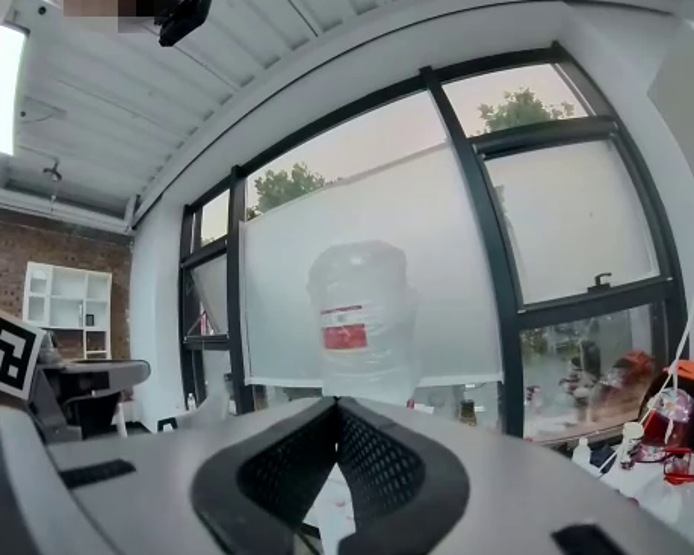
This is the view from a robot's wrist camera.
depth of the surface at (192, 179) (meters):
1.9
the surface at (215, 176) or the surface at (443, 244) farther away:
surface at (215, 176)
the surface at (350, 319) camera depth (meters):
0.5
the surface at (387, 254) camera range (meters):
0.5
the surface at (235, 289) depth from viewpoint (meters):
1.6
camera range to the surface at (216, 121) (meters):
1.4
